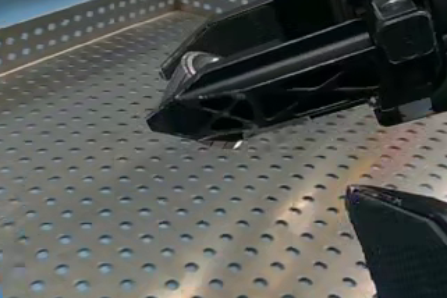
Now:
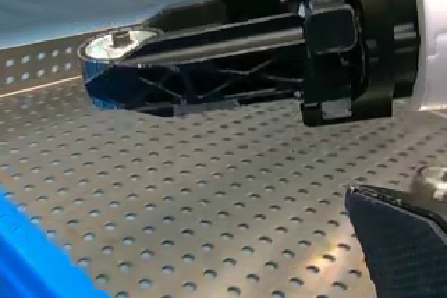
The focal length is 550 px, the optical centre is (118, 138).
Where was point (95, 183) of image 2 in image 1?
[46, 190]
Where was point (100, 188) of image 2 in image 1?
[52, 196]
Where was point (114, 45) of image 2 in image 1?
moved
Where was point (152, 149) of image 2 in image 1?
[105, 144]
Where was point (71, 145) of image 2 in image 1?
[22, 147]
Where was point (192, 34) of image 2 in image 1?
moved
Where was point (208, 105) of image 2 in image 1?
moved
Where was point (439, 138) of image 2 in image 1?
hidden
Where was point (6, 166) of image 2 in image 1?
out of view
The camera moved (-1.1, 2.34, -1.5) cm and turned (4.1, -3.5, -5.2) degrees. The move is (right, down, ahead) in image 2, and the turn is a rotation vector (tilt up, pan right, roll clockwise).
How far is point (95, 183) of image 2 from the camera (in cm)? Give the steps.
Same point in image 1: (46, 190)
Lens distortion: small
Without the rotation = (46, 190) rotated by (-4.1, 3.5, 5.2) degrees = (73, 224)
Parallax in y = 224 - 183 = 41 px
Pixels from centre = 224 - 138 = 86 px
Depth = (focal length * move down - pixels from centre * move ahead) / parallax = (550 * 2.34 - 86 * (-1.5)) / 41 = (1287 - (-129)) / 41 = 1416 / 41 = 34.5 cm
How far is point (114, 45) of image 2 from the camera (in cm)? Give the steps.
Same point in image 1: it moved, so can't triangulate
Depth ≈ 17.0 cm
